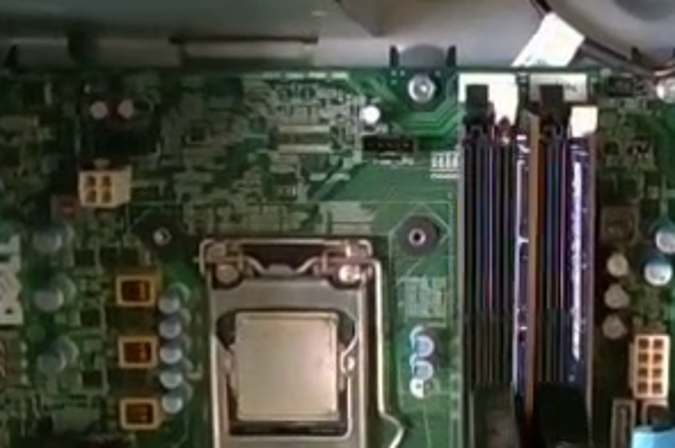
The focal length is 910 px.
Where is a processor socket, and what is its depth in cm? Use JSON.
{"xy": [296, 300], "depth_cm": 26.3}
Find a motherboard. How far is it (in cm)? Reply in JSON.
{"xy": [239, 282], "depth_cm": 26.4}
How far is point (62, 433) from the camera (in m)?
0.270
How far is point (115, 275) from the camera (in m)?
0.265
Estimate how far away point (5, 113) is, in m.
0.263
